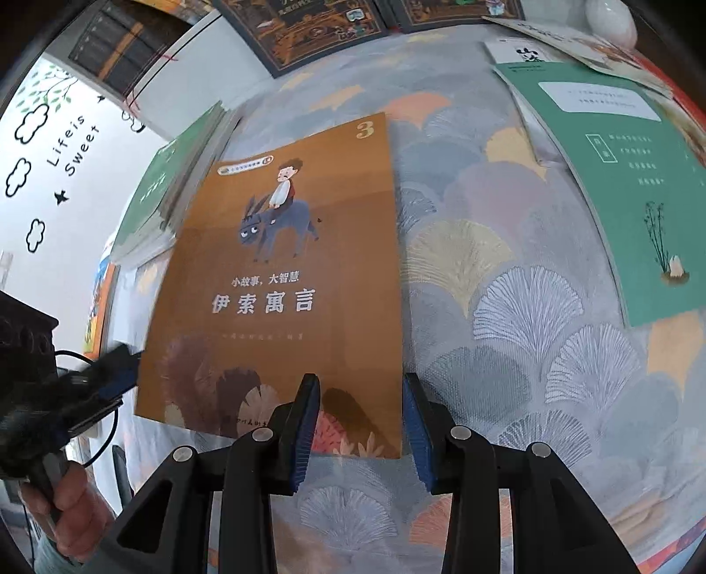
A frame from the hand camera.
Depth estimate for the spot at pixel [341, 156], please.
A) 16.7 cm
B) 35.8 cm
A

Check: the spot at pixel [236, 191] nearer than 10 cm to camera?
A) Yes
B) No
B

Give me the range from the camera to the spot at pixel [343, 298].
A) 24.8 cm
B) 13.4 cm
B

